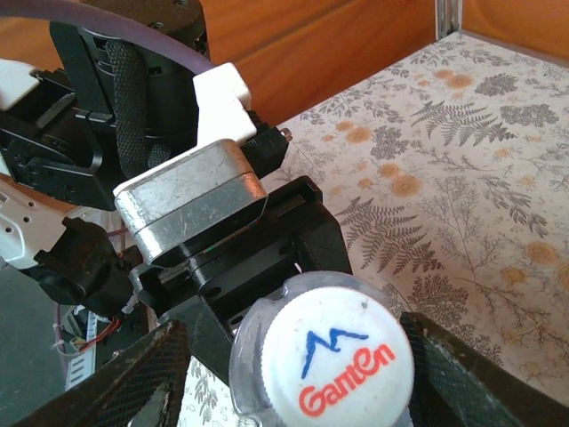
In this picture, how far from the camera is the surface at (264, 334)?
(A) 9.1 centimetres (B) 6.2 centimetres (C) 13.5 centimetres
A
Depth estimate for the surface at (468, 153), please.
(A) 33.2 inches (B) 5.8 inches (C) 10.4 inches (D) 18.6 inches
D
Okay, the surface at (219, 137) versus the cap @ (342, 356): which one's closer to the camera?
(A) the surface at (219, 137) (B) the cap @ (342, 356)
B
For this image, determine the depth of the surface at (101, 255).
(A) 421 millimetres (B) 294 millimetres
A
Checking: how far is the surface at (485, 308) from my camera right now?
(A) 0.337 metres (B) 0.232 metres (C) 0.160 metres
A
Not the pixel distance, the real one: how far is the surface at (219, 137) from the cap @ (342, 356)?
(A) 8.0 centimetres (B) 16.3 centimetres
A
